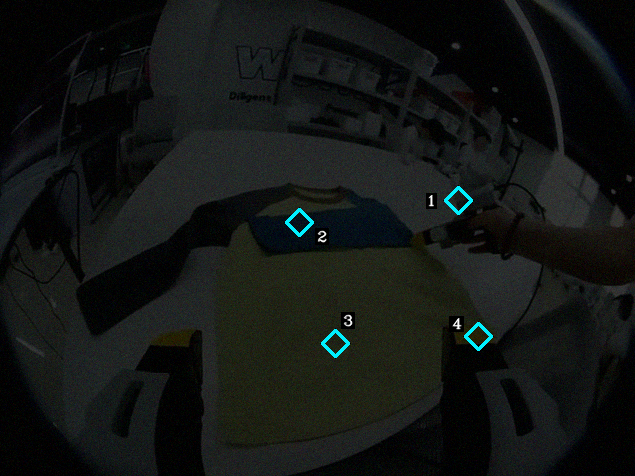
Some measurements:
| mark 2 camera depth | 34.4 cm |
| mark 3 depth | 19.4 cm |
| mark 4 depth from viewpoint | 7.3 cm |
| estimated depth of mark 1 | 25.9 cm |
